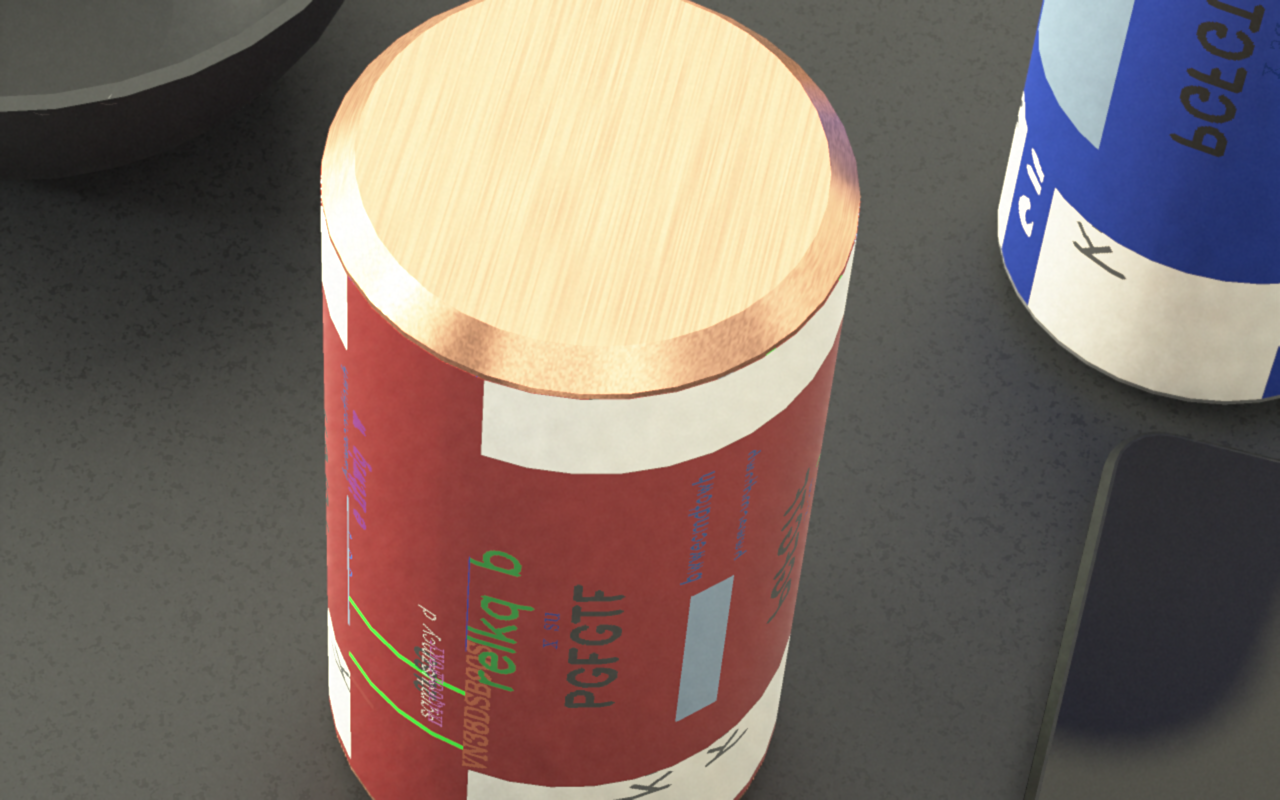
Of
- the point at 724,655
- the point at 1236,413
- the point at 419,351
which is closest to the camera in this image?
the point at 419,351

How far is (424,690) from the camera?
48.6 centimetres

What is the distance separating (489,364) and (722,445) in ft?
0.108

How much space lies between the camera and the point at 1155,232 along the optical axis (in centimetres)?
54.7

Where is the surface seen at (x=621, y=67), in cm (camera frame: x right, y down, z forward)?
(-0.2, -4.1, 45.0)

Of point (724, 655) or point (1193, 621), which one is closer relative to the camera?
point (724, 655)

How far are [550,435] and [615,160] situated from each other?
1.40 inches

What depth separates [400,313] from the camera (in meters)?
0.429

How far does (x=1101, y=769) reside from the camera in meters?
0.527

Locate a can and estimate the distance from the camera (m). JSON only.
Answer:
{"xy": [574, 397], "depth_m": 0.425}

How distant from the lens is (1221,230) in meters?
0.541

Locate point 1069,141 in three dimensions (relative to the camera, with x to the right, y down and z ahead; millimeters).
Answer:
(65, -39, 550)

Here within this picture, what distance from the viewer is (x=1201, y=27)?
512 millimetres

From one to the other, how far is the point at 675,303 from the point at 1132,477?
0.151m

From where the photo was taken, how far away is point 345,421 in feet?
1.505

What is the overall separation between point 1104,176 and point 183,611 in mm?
153

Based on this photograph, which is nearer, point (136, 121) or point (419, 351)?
point (419, 351)

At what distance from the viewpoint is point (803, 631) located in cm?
54.8
